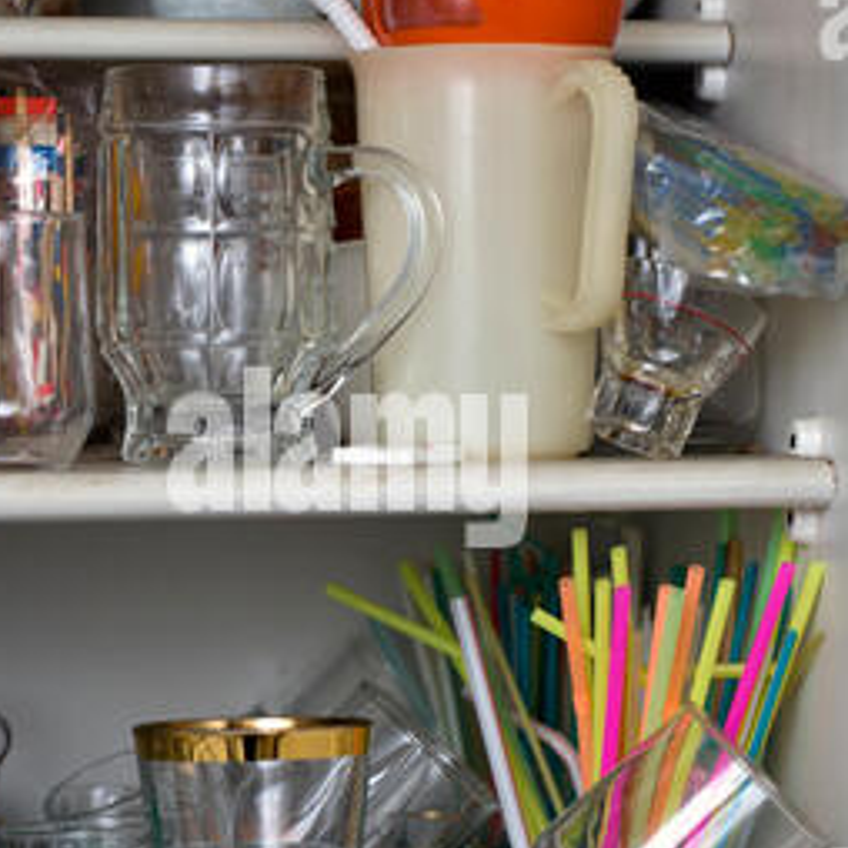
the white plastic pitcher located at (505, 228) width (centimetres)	10
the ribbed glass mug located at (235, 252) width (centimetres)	13
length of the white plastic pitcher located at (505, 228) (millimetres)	163
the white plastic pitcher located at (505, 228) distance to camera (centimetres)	135
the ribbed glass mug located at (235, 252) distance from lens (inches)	52
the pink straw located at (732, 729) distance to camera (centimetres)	136
